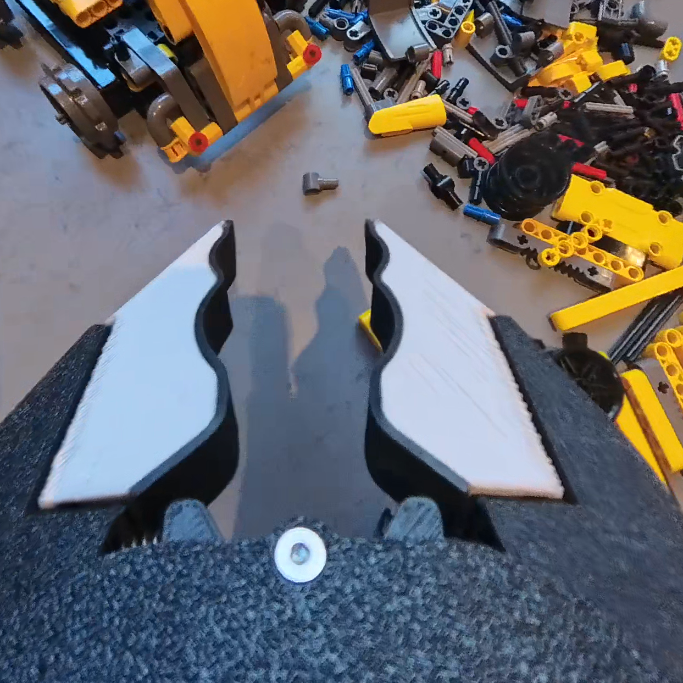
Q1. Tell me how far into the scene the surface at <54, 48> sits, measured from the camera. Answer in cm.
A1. It's about 18.5 centimetres away.

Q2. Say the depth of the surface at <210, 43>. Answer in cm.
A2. 13.7 centimetres, roughly.

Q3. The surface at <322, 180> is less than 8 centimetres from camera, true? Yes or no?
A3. no

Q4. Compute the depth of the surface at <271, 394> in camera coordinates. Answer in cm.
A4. Somewhere near 18.4 centimetres.

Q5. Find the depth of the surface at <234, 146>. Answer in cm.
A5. That's 19.3 centimetres.

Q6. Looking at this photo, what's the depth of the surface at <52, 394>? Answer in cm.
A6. The depth is 7.4 centimetres.

